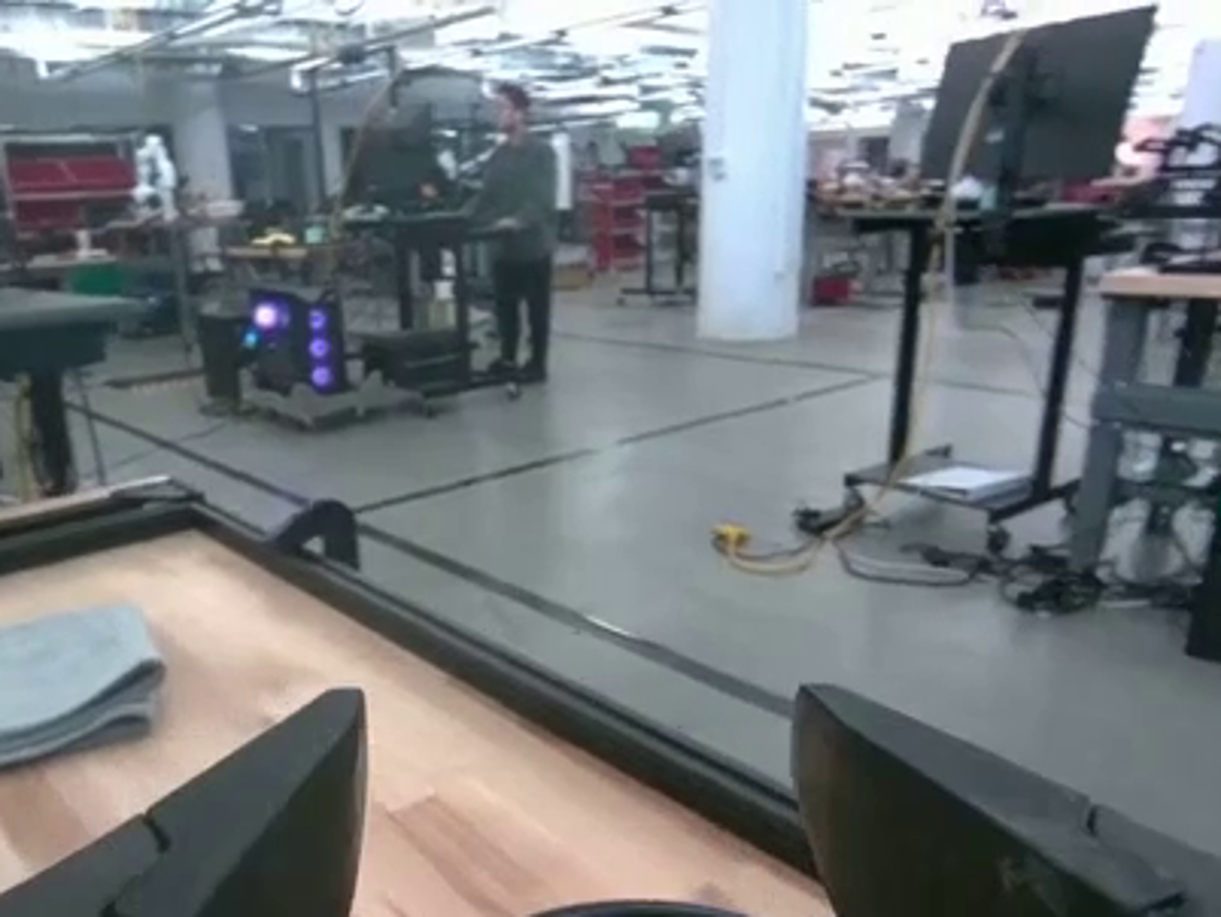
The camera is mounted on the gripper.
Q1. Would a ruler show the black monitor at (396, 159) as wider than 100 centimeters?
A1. no

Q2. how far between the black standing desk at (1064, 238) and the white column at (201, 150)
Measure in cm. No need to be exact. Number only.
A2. 426

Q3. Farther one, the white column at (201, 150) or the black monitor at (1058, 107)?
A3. white column

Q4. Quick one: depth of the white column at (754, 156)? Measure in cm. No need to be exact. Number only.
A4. 526

